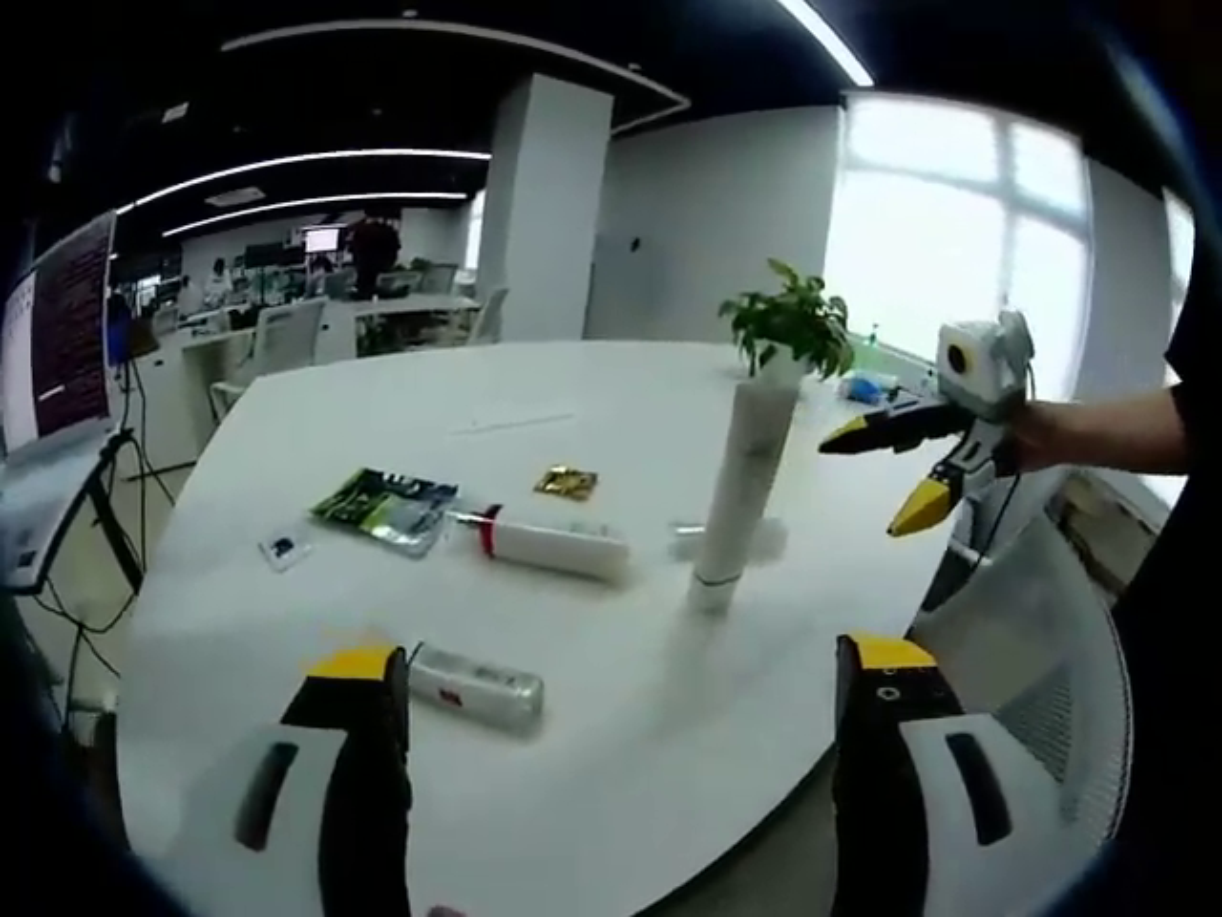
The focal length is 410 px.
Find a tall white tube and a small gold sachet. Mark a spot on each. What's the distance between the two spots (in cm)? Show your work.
Tall white tube: pixel (741, 493), depth ≈ 26.5 cm
Small gold sachet: pixel (566, 484), depth ≈ 47.2 cm
Gap in the image plane ≈ 14.5 cm
Depth gap = 47.2 - 26.5 = 20.7 cm
Total distance = √(gap in the image plane² + depth gap²) = √(14.5² + 20.7²) = 25.3 cm
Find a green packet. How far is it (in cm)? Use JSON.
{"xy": [388, 507], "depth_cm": 37.2}
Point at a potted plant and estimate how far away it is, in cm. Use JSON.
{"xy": [785, 329], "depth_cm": 95.2}
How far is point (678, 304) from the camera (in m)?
3.204
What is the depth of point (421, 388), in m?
0.735
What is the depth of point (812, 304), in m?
0.947
